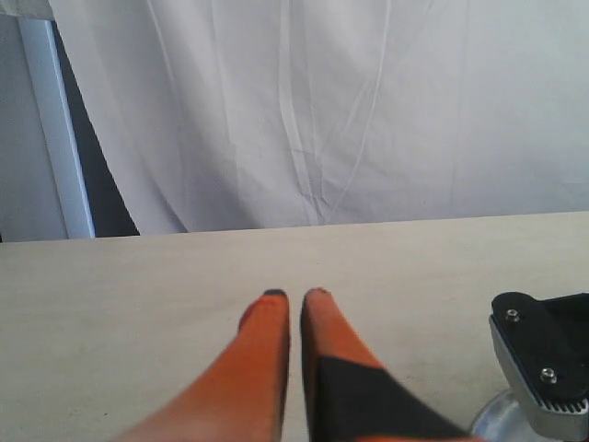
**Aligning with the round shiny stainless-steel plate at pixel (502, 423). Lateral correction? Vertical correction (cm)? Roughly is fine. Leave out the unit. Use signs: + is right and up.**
+15, -20

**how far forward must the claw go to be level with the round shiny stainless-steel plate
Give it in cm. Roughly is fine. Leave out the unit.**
16

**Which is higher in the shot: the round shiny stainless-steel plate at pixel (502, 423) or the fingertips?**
the fingertips

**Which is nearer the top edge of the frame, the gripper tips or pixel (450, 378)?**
the gripper tips

